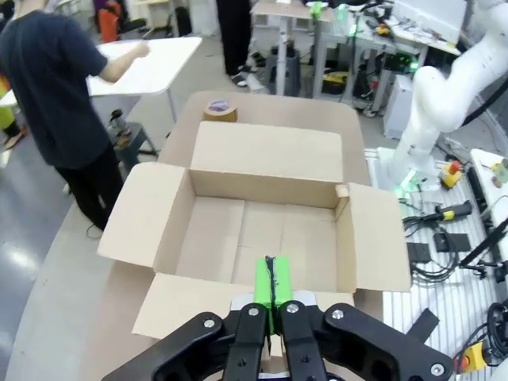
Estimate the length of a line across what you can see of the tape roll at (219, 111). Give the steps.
Physical size: about 10.0 cm
Edges: (205, 109), (237, 111)
Size in the image = sqrt((237 - 205)^2 + (111 - 109)^2) = 32 px
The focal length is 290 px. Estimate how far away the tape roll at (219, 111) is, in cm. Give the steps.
Depth = focal length * physical size / size in the image = 290 * 10.0 / 32 = 90.6 cm
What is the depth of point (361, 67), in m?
2.642
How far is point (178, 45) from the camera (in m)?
1.347
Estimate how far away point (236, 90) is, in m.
2.633
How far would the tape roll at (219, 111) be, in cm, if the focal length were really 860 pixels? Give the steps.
Depth = focal length * physical size / size in the image = 860 * 10.0 / 32 = 268.8 cm
